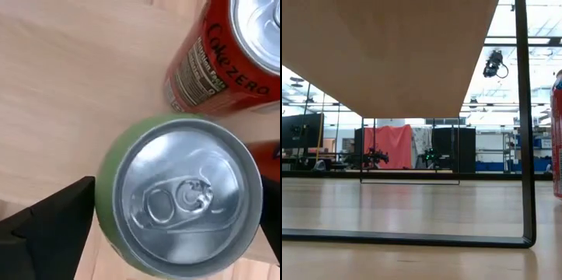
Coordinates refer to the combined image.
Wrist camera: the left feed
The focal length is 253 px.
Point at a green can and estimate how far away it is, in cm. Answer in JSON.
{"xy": [177, 195], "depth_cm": 8.8}
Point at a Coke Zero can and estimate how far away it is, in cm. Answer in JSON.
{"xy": [256, 47], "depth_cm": 11.1}
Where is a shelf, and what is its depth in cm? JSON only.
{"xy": [22, 93], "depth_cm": 21.1}
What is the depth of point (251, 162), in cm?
8.8
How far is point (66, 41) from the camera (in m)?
0.22
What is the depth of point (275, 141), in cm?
17.4
